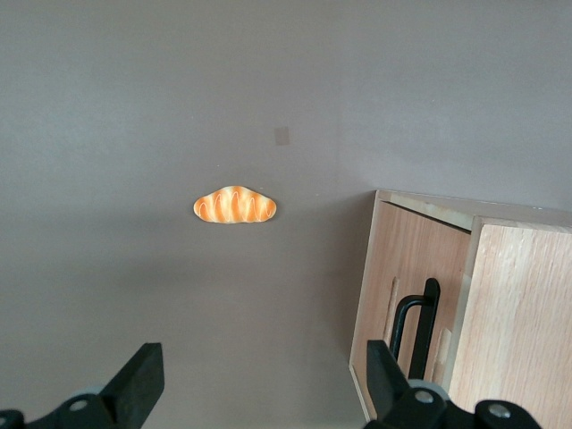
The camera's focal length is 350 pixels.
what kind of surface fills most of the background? It's a plain, smooth grey surface.
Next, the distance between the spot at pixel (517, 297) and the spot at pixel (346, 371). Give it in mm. A string stretched from the spot at pixel (517, 297) to the spot at pixel (346, 371) would measure 435 millimetres.
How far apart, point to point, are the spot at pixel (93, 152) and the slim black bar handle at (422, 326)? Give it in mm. Measured point to point, the spot at pixel (93, 152) and the slim black bar handle at (422, 326) are 568 millimetres apart.
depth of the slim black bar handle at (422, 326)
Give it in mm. Looking through the camera, the slim black bar handle at (422, 326) is about 369 millimetres away.
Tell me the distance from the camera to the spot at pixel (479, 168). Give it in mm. The spot at pixel (479, 168) appears at a camera distance of 604 millimetres.
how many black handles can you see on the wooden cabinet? There is one black handle.
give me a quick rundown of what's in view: A light wood cabinet or box with a black handle sits at the right, and an orange and cream striped item that looks like a bread roll is near the middle on a plain grey surface. Two black gripper fingers come in from the bottom of the frame, one at the left and one in front of the cabinet.
